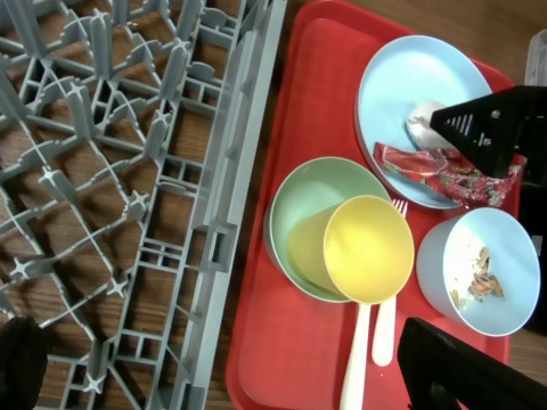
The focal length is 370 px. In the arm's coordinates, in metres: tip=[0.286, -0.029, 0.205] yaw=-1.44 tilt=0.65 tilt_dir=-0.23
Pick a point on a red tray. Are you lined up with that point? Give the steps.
Red tray: pixel (294, 329)
Going straight down, the gripper lands at: (151, 284)
Error right in the picture: about 0.129 m
Error up in the picture: about -0.041 m
Picture right, in the arm's axes = (cos(yaw), sin(yaw)) = (cos(-1.44), sin(-1.44)) = (0.130, -0.991)
Picture up, in the arm's axes = (-sin(yaw), cos(yaw)) = (0.991, 0.130)
Move = error right * picture right + error up * picture up = 0.129 * (0.130, -0.991) + (-0.041) * (0.991, 0.130) = (-0.024, -0.133) m
Target = tip + move = (0.286, -0.029) + (-0.024, -0.133) = (0.262, -0.162) m
Distance to move = sqrt((-0.024)^2 + (-0.133)^2) = 0.135 m
Lined up (within 0.02 m)? 0.135 >= 0.02, so no
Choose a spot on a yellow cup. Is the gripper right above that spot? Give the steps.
Yellow cup: pixel (350, 243)
Going straight down, the gripper lands at: (151, 284)
Error right in the picture: about 0.166 m
Error up in the picture: about 0.037 m
Picture right, in the arm's axes = (cos(yaw), sin(yaw)) = (cos(-1.44), sin(-1.44)) = (0.130, -0.991)
Picture up, in the arm's axes = (-sin(yaw), cos(yaw)) = (0.991, 0.130)
Move = error right * picture right + error up * picture up = 0.166 * (0.130, -0.991) + 0.037 * (0.991, 0.130) = (0.058, -0.160) m
Target = tip + move = (0.286, -0.029) + (0.058, -0.160) = (0.344, -0.189) m
Distance to move = sqrt(0.058^2 + (-0.160)^2) = 0.170 m
Lined up (within 0.02 m)? 0.170 >= 0.02, so no
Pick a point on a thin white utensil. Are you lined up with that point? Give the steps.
Thin white utensil: pixel (383, 343)
Going straight down, the gripper lands at: (151, 284)
Error right in the picture: about 0.217 m
Error up in the picture: about -0.056 m
Picture right, in the arm's axes = (cos(yaw), sin(yaw)) = (cos(-1.44), sin(-1.44)) = (0.130, -0.991)
Picture up, in the arm's axes = (-sin(yaw), cos(yaw)) = (0.991, 0.130)
Move = error right * picture right + error up * picture up = 0.217 * (0.130, -0.991) + (-0.056) * (0.991, 0.130) = (-0.027, -0.222) m
Target = tip + move = (0.286, -0.029) + (-0.027, -0.222) = (0.259, -0.251) m
Distance to move = sqrt((-0.027)^2 + (-0.222)^2) = 0.224 m
Lined up (within 0.02 m)? 0.224 >= 0.02, so no
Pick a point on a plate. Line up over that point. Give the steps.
Plate: pixel (418, 72)
Going straight down, the gripper lands at: (151, 284)
Error right in the picture: about 0.280 m
Error up in the picture: about 0.227 m
Picture right, in the arm's axes = (cos(yaw), sin(yaw)) = (cos(-1.44), sin(-1.44)) = (0.130, -0.991)
Picture up, in the arm's axes = (-sin(yaw), cos(yaw)) = (0.991, 0.130)
Move = error right * picture right + error up * picture up = 0.280 * (0.130, -0.991) + 0.227 * (0.991, 0.130) = (0.261, -0.248) m
Target = tip + move = (0.286, -0.029) + (0.261, -0.248) = (0.547, -0.277) m
Distance to move = sqrt(0.261^2 + (-0.248)^2) = 0.360 m
Lined up to begin with (within 0.02 m)? 0.360 >= 0.02, so no
